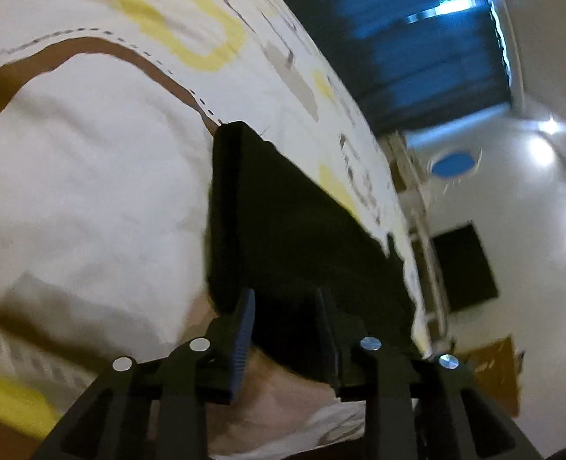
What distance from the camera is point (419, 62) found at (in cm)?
233.7

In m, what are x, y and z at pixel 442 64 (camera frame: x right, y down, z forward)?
(1.905, -1.980, 2.285)

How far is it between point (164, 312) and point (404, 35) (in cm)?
327.6

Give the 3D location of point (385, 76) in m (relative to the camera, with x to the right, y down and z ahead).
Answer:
(1.203, -1.802, 2.570)

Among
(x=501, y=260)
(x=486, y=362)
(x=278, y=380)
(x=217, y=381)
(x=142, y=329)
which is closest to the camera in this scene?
(x=217, y=381)

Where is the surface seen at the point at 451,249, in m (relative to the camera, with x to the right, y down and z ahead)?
(1.606, 0.190, 2.148)

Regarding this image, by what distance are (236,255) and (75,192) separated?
9.9cm

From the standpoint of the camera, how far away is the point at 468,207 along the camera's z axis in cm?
235.4

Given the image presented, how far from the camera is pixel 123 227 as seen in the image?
0.113m

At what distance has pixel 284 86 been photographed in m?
0.425

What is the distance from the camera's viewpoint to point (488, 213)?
2.169 meters

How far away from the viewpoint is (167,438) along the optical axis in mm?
42

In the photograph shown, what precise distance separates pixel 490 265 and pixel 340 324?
252.9cm

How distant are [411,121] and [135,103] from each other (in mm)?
3652

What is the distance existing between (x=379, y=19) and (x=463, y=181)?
2.059 meters

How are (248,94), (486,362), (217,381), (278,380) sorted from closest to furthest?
(217,381) < (278,380) < (248,94) < (486,362)

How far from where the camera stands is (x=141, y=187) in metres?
0.129

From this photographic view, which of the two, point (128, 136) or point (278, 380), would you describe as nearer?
point (128, 136)

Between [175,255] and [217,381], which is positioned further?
[175,255]

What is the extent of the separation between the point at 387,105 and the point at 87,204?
346.5cm

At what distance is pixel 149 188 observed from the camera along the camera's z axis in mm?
133

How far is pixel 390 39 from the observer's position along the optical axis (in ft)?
7.164

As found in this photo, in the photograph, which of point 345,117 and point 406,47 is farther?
point 406,47
